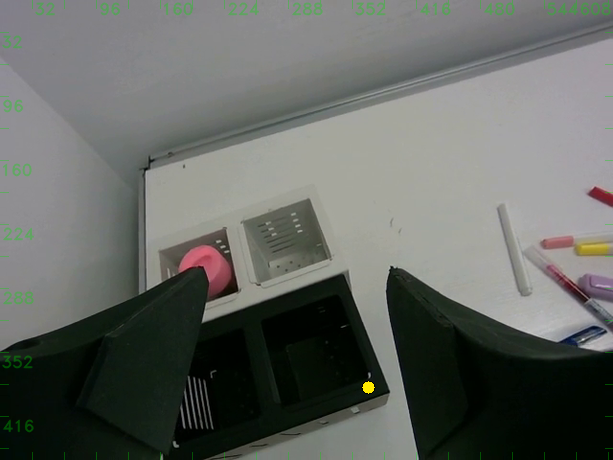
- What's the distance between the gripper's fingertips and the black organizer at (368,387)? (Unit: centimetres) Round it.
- about 19 centimeters
